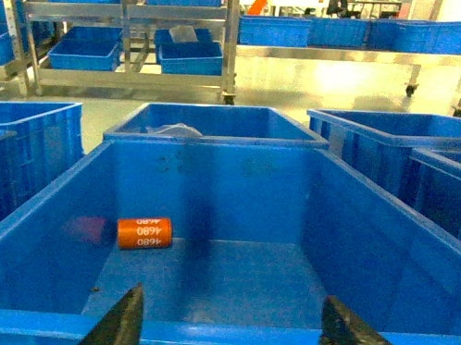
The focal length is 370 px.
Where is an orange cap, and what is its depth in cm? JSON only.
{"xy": [144, 232], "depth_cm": 55.0}
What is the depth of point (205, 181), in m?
0.567
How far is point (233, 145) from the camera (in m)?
0.546
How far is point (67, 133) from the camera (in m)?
0.901
